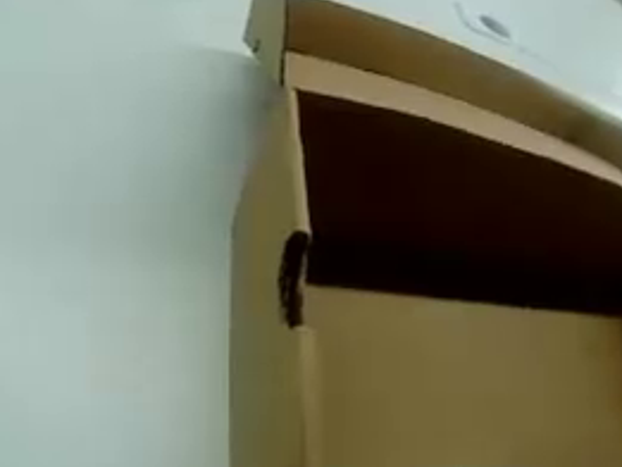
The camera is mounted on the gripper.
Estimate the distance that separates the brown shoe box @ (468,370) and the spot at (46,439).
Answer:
About 0.196m.
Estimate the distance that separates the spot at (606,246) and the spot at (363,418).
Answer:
About 0.181m.
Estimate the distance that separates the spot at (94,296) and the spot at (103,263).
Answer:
About 0.017m.
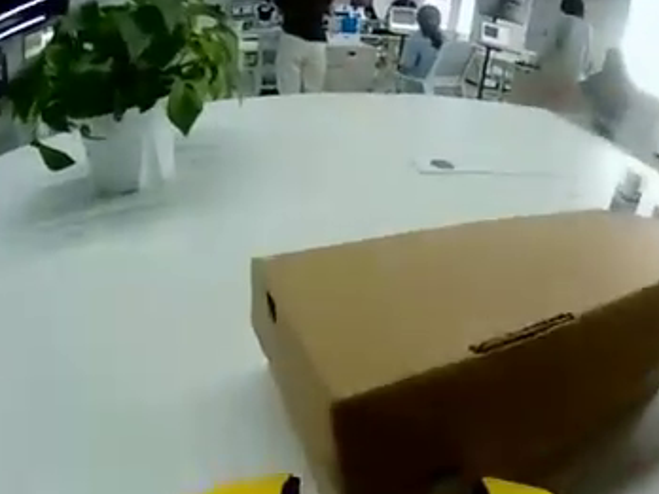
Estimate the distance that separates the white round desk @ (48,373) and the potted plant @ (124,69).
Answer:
About 0.343m.
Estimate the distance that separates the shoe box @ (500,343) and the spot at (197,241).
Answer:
About 0.368m.
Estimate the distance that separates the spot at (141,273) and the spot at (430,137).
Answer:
About 0.582m.
